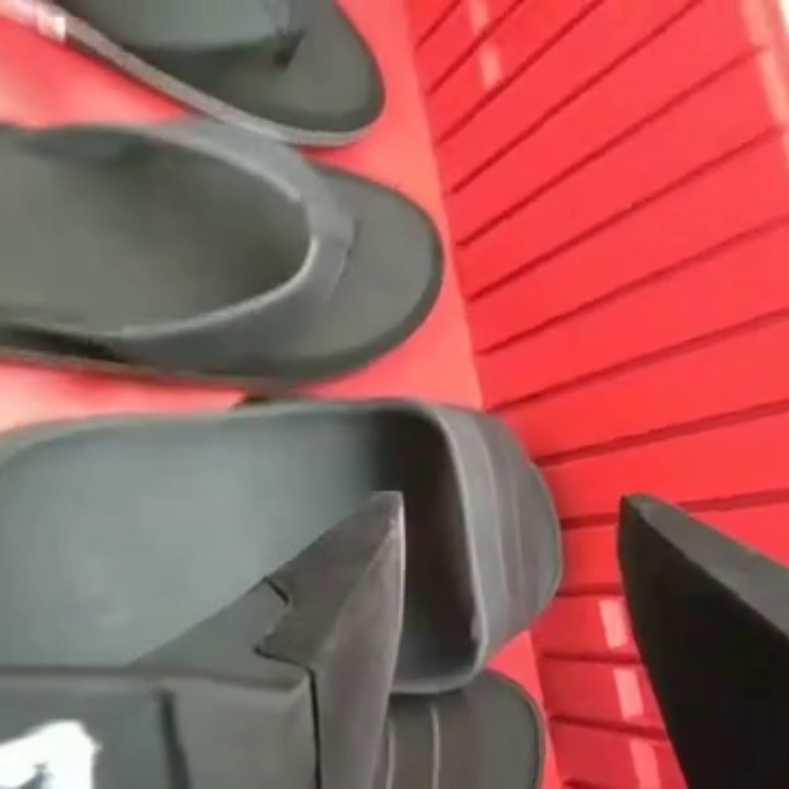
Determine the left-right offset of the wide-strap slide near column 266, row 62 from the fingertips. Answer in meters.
0.095 to the left
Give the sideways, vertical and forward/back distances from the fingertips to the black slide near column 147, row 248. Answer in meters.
0.128 to the left, then 0.013 up, then 0.189 forward
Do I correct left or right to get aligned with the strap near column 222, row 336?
left
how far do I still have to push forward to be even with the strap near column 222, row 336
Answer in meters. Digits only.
0.161
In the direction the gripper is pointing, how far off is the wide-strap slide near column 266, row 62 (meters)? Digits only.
0.277
